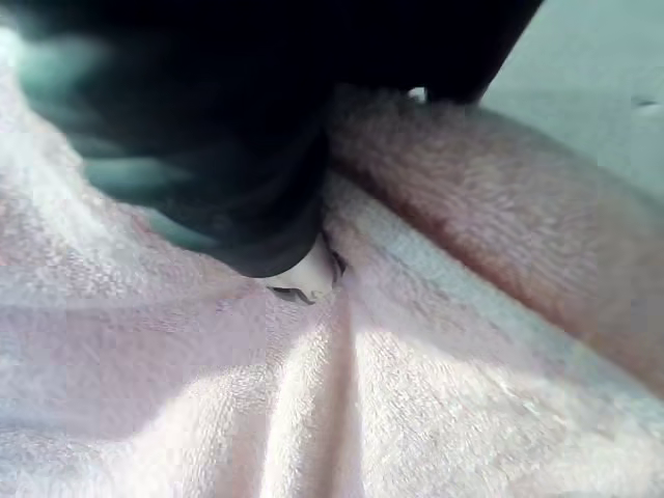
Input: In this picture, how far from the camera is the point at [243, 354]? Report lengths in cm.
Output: Close to 10.6 centimeters.
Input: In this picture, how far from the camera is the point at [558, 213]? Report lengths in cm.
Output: Close to 11.0 centimeters.
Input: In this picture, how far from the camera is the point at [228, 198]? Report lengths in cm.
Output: Close to 6.0 centimeters.
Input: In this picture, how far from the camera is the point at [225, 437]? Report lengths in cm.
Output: Close to 10.2 centimeters.
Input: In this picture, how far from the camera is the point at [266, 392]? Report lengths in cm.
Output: Close to 10.4 centimeters.
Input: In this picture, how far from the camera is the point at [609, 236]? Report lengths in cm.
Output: Close to 11.6 centimeters.
